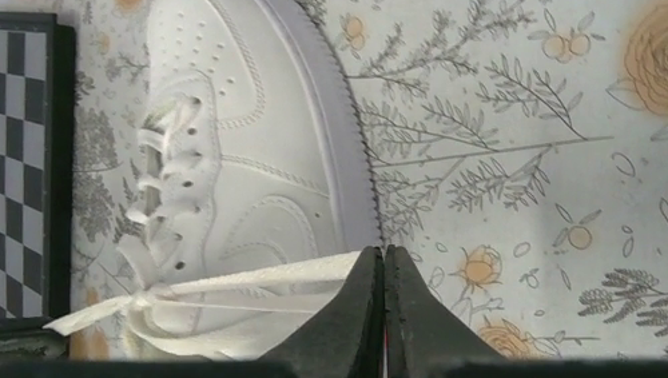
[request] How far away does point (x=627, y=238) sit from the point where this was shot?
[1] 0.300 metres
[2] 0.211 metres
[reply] [2]
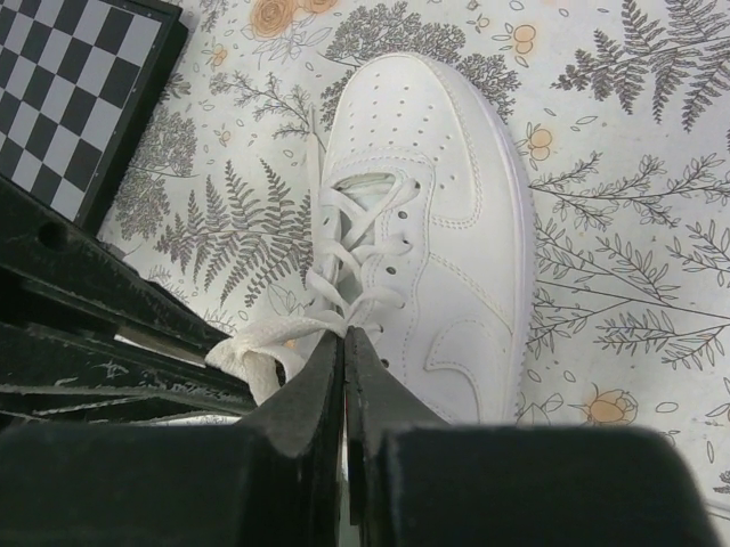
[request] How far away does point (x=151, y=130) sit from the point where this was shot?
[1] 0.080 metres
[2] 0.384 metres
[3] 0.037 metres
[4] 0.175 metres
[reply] [2]
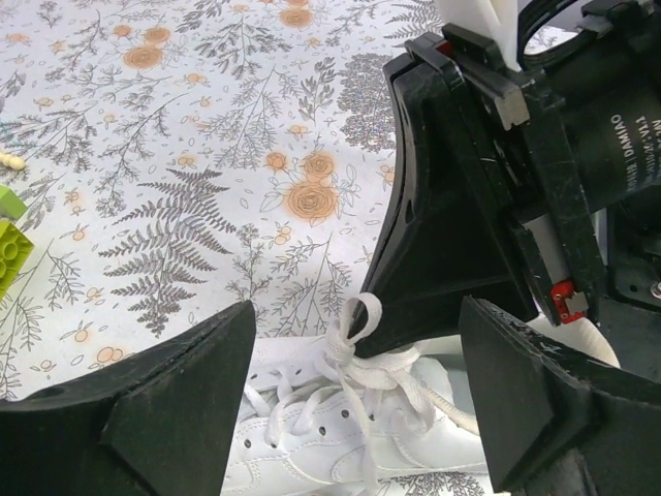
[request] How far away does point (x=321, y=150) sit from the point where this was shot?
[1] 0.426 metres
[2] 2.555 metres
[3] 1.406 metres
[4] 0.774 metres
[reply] [1]
